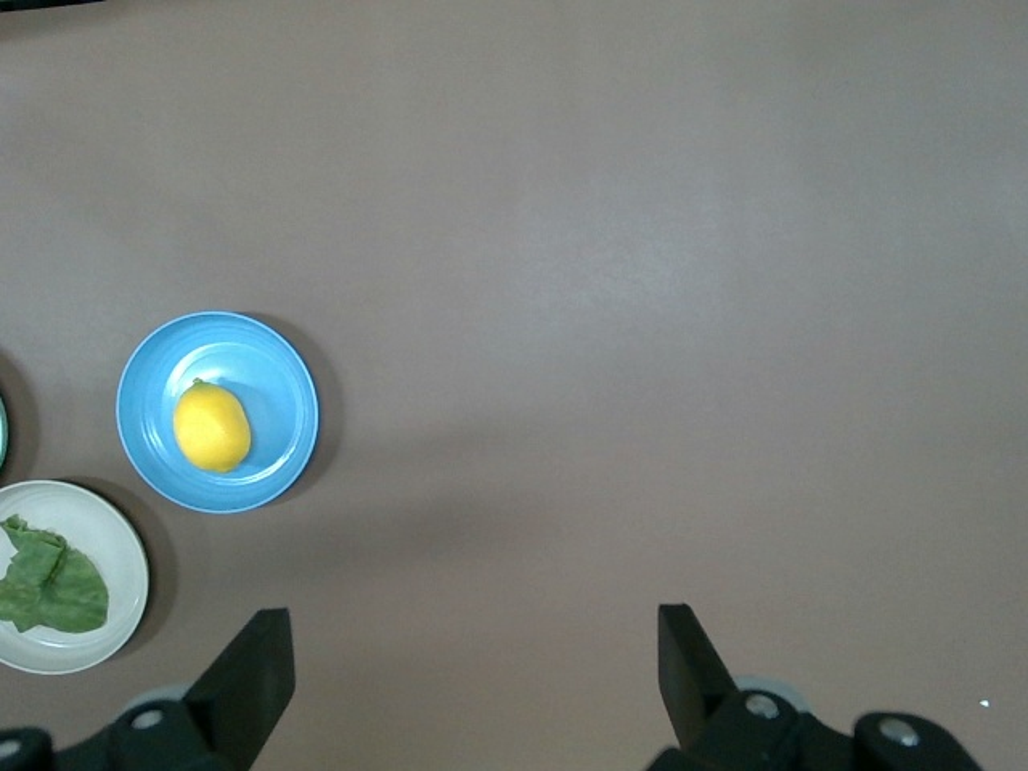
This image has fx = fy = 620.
Query: Does the blue plate @ (278, 469) need a bigger clear spot on the shelf than the yellow lemon before the robot sets it down?
Result: yes
Query: To fill a windowsill from end to end, which would you need a smaller number of, the blue plate @ (278, 469) or the yellow lemon?
Result: the blue plate
Query: Would a robot that believes the dark-green lettuce is further left than the yellow lemon in this view be mistaken?
Result: no
Query: In this photo, which edge of the dark-green lettuce faces toward the yellow lemon: left or right?
Result: right
Query: If the image centre were the origin and the x-axis pointed left, would the blue plate @ (278, 469)'s x value be positive or negative?
Result: positive
